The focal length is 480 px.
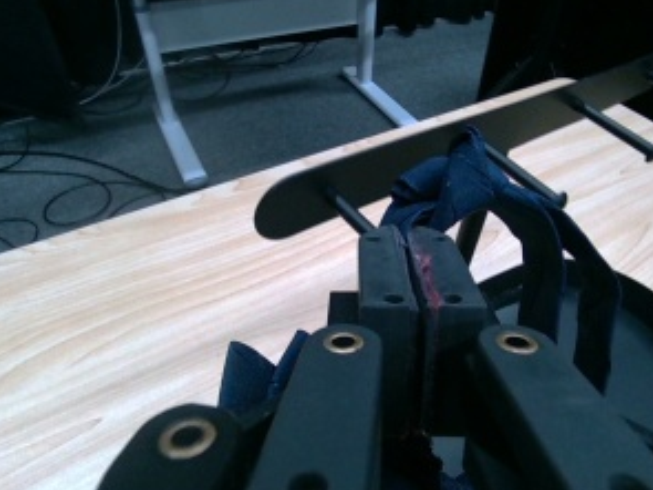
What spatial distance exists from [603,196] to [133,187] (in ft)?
4.176

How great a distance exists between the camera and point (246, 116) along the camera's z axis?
1.667 m

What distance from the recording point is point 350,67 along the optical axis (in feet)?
6.176

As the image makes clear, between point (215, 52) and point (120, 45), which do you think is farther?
point (215, 52)

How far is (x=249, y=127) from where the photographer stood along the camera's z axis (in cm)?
161.7

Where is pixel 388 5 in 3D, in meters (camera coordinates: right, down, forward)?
(0.271, -1.043, 2.066)

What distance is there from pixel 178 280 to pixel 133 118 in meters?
1.465

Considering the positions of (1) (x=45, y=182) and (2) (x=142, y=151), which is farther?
(2) (x=142, y=151)

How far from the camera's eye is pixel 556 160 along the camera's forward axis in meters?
0.480

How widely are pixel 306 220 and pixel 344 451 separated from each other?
0.349 ft

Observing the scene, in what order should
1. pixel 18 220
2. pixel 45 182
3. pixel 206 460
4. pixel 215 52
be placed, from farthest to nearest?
pixel 215 52 → pixel 45 182 → pixel 18 220 → pixel 206 460

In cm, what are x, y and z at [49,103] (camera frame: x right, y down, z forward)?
(-77.4, -39.8, 138.2)

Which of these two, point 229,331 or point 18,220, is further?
point 18,220

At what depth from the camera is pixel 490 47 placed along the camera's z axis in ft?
5.260

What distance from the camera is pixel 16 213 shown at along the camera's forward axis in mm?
1329

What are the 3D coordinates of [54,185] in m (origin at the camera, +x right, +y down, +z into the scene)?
(-0.776, -0.171, 1.412)

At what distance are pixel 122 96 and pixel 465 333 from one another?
1908 millimetres

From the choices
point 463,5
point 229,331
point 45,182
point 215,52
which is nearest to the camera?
point 229,331

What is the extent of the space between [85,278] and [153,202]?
1.048 m

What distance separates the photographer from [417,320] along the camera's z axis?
0.080 m

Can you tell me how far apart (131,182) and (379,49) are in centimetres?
123.9

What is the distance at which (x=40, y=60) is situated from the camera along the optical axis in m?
1.282

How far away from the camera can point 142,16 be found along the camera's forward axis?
136.1 centimetres
